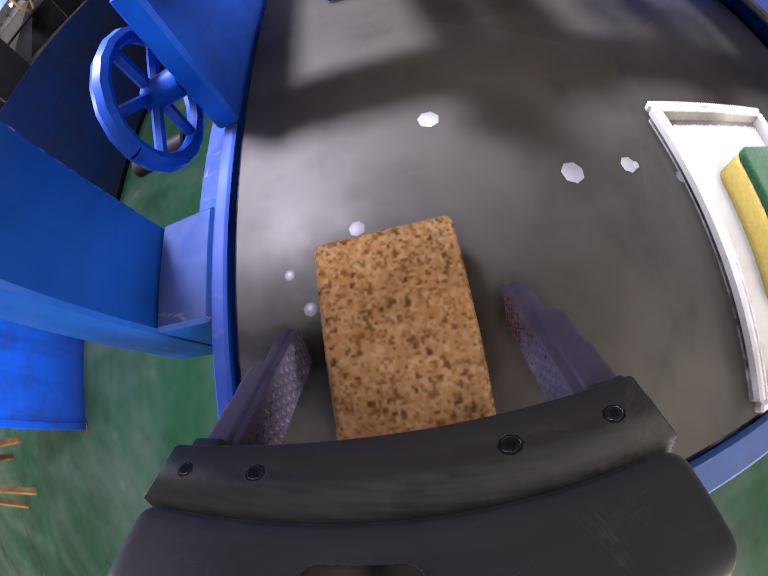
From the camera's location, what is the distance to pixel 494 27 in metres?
0.208

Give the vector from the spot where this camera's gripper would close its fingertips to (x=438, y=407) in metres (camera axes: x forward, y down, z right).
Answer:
(-0.033, 0.027, 0.012)

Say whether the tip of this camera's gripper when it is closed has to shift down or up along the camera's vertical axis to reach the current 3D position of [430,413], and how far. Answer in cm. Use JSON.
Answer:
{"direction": "down", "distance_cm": 2.9}

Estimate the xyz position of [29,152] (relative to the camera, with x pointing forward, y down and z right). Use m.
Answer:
(0.096, -0.070, -0.183)

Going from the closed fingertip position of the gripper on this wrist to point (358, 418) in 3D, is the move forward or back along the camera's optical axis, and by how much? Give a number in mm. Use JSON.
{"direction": "back", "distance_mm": 28}

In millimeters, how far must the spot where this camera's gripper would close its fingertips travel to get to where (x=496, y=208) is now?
78

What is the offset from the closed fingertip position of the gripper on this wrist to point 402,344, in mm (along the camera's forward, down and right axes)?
(-24, 4, -1)

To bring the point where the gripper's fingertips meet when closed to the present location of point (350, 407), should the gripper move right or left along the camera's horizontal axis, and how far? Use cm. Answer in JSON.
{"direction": "left", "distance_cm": 2.1}

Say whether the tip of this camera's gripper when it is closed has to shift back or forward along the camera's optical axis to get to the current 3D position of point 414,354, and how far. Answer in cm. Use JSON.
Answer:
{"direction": "back", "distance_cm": 2.6}

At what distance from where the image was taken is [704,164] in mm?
142

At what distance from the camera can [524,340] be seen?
0.119 meters

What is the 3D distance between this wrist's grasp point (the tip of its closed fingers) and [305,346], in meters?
0.047

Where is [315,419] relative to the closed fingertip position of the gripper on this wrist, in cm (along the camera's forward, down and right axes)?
(0.3, 4.7, -4.1)

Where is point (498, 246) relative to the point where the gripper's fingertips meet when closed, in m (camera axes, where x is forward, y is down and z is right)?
(0.009, -0.038, 0.048)

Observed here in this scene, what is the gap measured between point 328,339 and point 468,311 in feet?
0.184

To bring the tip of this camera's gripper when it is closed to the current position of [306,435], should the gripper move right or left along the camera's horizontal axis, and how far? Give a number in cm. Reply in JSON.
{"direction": "left", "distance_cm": 4.6}

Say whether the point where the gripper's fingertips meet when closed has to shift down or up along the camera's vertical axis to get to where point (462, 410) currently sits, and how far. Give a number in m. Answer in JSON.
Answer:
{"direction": "down", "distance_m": 0.028}

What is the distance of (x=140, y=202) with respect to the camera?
1.243 m

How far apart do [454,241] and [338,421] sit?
3.35 inches

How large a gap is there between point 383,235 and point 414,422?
3.00 inches
